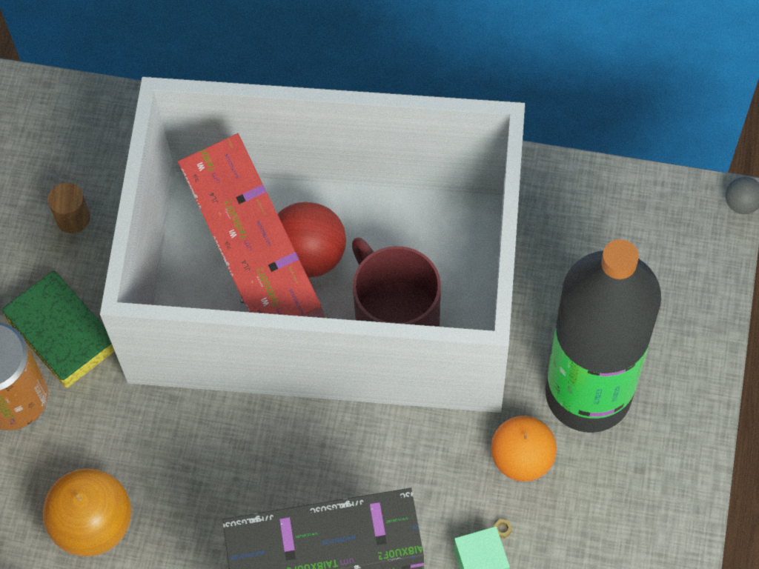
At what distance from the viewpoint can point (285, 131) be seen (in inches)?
69.57

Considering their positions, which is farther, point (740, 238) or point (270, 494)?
point (740, 238)

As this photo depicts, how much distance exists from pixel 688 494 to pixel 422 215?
40.4 centimetres

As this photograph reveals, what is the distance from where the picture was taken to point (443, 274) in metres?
1.808

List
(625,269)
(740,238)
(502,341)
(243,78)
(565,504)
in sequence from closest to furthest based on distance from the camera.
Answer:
1. (625,269)
2. (502,341)
3. (565,504)
4. (740,238)
5. (243,78)

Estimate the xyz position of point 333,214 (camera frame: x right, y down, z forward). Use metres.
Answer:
(-0.047, -0.072, 1.771)

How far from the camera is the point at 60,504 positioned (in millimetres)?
1635

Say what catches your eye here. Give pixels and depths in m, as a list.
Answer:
- cylinder (69,207): 1.804 m
- ball (743,195): 1.801 m

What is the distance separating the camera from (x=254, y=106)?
172.8 centimetres

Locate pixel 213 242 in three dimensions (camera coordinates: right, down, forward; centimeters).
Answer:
(-17.6, -4.4, 182.9)

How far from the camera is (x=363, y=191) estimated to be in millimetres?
1852

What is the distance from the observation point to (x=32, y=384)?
169.7 centimetres

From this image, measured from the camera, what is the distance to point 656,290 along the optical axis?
1.530m

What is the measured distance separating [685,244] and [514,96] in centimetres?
62.5

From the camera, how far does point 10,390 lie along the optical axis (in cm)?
166.1

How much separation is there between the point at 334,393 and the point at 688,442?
1.169 feet

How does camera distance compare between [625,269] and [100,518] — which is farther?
[100,518]

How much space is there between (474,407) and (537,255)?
188 mm
